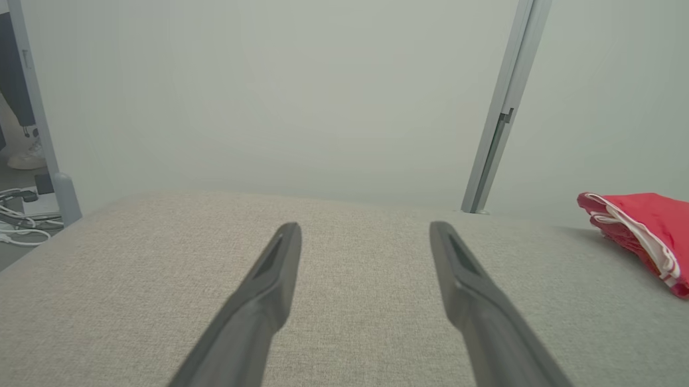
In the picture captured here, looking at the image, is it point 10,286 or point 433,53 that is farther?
point 433,53

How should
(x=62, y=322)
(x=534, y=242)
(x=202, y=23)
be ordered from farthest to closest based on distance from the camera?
(x=202, y=23)
(x=534, y=242)
(x=62, y=322)

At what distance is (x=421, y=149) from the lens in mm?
741

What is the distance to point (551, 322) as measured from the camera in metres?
0.266

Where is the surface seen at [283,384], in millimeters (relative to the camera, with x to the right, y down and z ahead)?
(-40, 125, 209)

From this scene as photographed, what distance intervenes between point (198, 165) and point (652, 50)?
104.5cm

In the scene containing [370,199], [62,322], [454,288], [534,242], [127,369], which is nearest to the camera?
[454,288]

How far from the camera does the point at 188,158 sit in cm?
75.7

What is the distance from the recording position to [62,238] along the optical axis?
1.194 feet

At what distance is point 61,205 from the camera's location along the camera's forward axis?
81.6 cm

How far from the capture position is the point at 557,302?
0.958 feet

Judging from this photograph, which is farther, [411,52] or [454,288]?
[411,52]

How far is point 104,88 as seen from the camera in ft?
2.308

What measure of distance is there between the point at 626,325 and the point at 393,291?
22.1cm

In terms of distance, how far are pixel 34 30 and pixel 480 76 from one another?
89.9 cm

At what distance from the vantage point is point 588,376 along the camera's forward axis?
0.717 ft

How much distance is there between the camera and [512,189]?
31.27 inches

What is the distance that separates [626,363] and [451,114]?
57.5 centimetres

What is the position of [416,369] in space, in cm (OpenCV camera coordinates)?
(5.1, 12.6, 22.2)

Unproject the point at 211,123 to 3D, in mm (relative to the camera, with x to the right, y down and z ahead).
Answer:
(-281, -149, 725)

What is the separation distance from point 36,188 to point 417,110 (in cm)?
134.9

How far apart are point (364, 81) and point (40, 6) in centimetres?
63.4

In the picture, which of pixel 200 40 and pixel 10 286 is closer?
pixel 10 286
